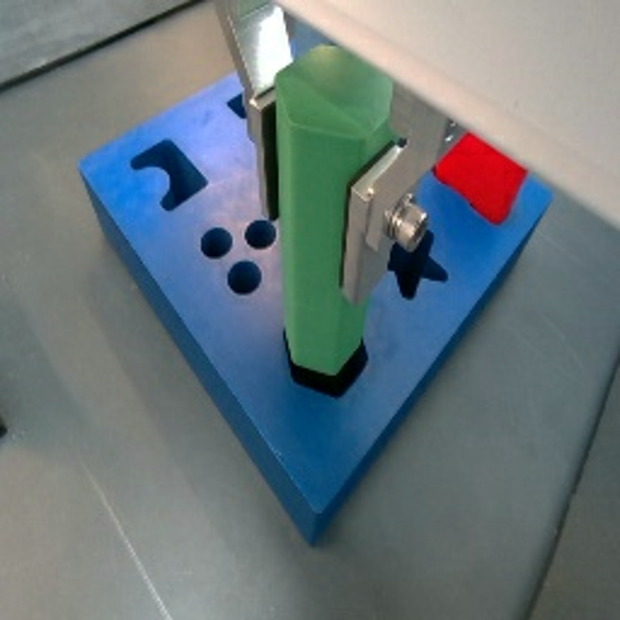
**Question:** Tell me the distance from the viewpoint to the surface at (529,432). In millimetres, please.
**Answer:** 229

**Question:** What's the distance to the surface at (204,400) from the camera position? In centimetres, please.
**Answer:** 23.0

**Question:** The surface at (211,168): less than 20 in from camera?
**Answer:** Yes

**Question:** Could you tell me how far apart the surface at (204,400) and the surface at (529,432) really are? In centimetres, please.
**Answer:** 19.9

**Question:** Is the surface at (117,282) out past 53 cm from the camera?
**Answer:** No

